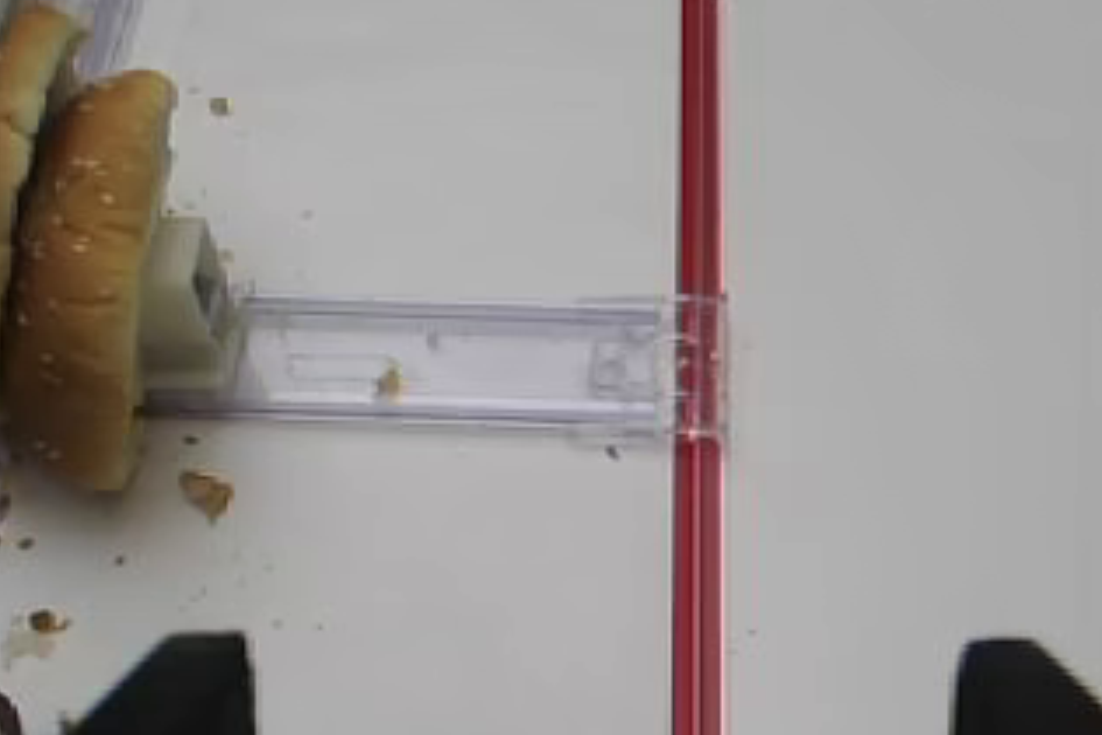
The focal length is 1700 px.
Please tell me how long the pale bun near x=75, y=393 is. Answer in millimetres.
Around 82 mm
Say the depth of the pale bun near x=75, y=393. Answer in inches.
Around 13.3 in
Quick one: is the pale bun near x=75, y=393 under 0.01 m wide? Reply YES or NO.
NO
